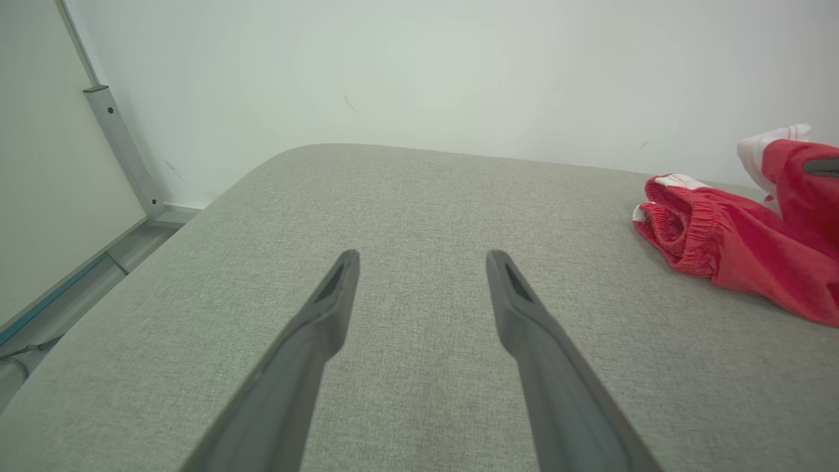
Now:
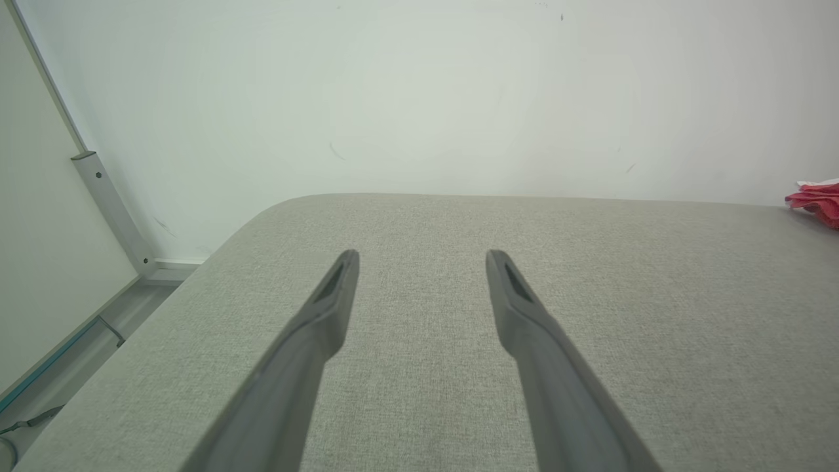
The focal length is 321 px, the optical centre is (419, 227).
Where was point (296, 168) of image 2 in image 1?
[309, 123]
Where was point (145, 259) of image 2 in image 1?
[154, 200]
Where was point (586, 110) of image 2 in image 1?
[612, 93]
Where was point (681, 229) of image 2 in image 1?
hidden
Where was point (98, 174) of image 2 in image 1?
[110, 109]
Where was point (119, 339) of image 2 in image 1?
[125, 276]
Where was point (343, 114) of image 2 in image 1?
[362, 71]
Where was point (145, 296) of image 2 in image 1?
[152, 238]
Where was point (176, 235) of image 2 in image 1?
[185, 180]
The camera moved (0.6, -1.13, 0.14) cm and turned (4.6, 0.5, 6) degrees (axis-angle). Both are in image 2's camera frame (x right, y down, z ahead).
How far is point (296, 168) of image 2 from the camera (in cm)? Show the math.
Match in image 1: (309, 123)
Lens distortion: small
Corrected for the turn = (309, 123) rotated by (-4.6, -0.5, -6) degrees = (299, 162)
Shift in y = 162 - 168 = -6 px, too small to triangulate
Depth by eye ≈ 63.7 cm
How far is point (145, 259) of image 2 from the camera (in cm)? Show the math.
Match in image 1: (154, 200)
Lens distortion: small
Corrected for the turn = (154, 200) rotated by (-4.6, -0.5, -6) degrees = (149, 254)
Shift in y = 254 - 259 = -5 px, too small to triangulate
Depth by eye ≈ 73.2 cm
